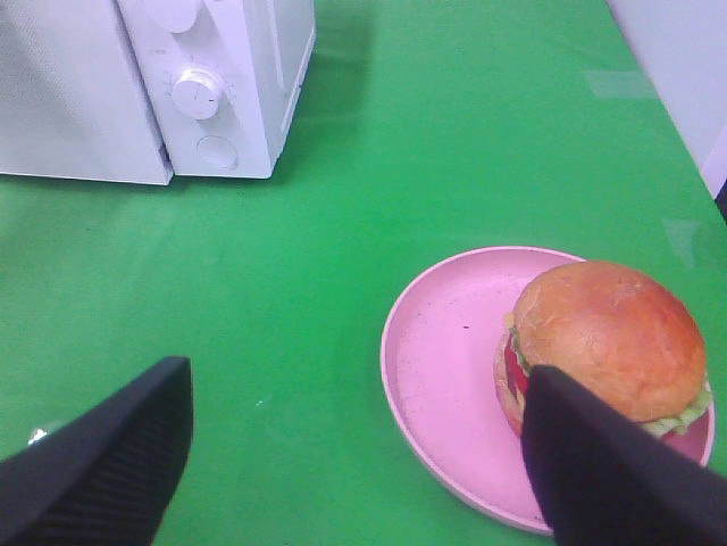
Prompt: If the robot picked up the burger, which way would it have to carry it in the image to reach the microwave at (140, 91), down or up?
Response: Up

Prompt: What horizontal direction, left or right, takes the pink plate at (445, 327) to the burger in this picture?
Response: Right

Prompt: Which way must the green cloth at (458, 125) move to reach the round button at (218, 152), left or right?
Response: Left

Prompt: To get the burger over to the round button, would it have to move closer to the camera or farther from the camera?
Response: Farther

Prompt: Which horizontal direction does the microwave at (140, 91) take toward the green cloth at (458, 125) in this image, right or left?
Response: Right

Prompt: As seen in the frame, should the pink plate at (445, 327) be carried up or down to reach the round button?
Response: Up

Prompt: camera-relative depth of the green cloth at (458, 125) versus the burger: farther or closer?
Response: Farther

